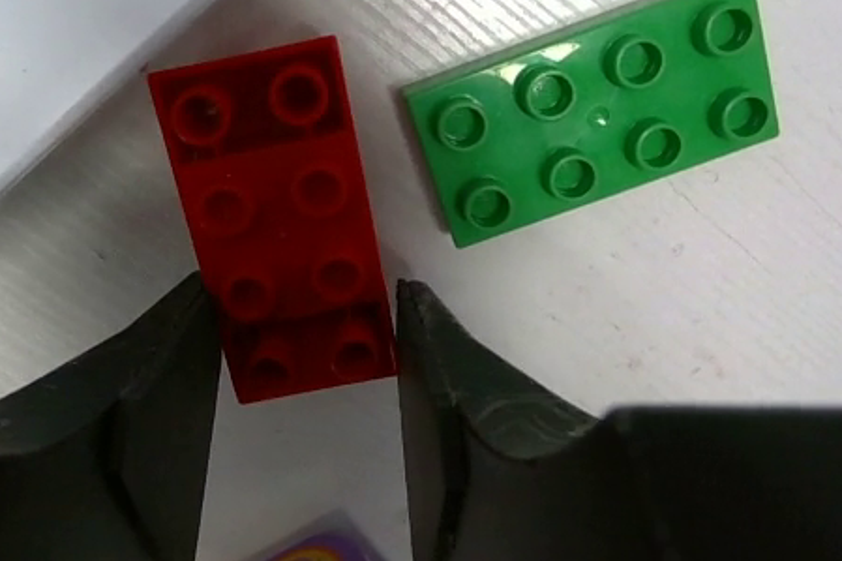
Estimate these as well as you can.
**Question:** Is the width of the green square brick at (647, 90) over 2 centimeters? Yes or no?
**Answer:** yes

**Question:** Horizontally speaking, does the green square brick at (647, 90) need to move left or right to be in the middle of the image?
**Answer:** left

